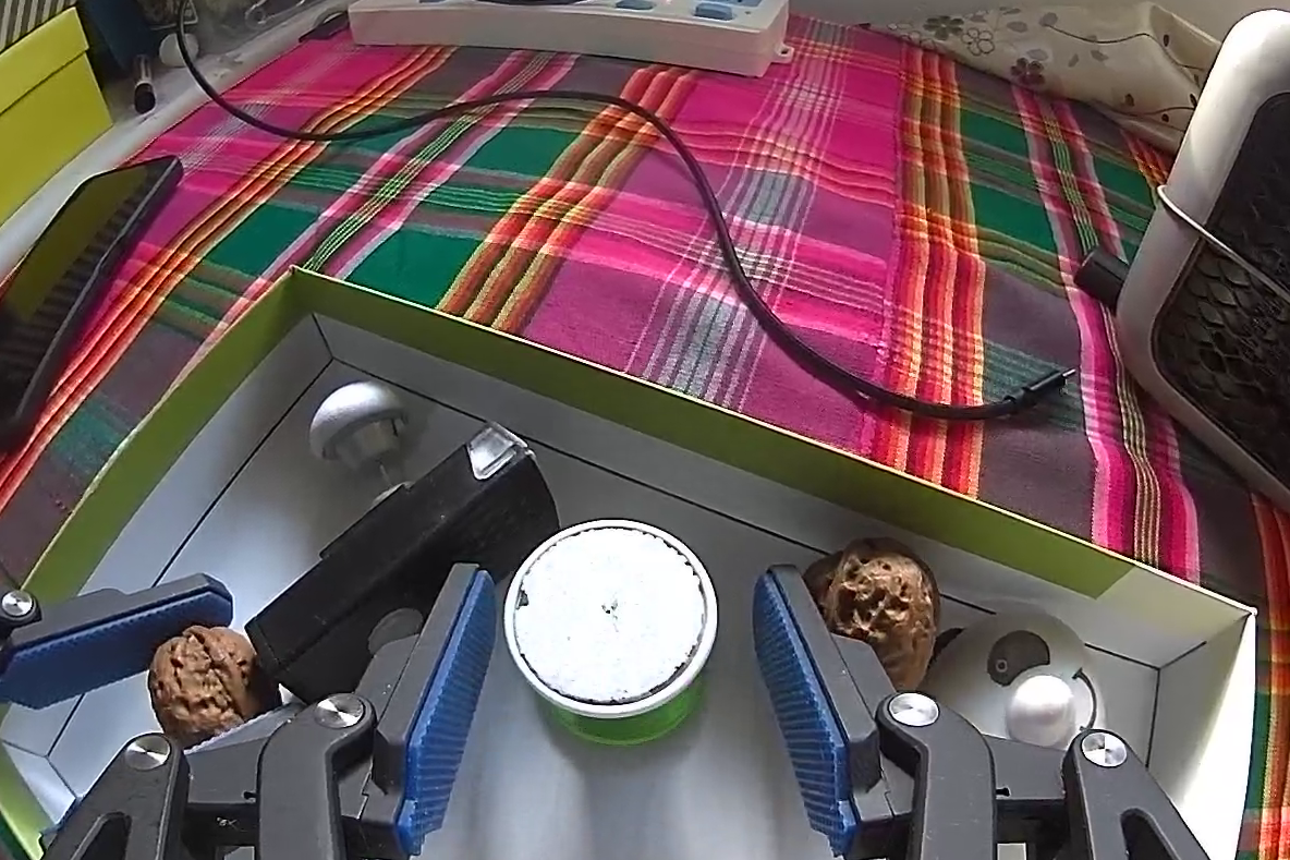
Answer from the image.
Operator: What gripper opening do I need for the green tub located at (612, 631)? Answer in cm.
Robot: Probably around 3 cm.
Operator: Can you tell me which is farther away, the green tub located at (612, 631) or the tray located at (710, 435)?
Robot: the tray
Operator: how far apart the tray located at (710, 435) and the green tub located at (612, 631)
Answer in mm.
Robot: My estimate is 44 mm.
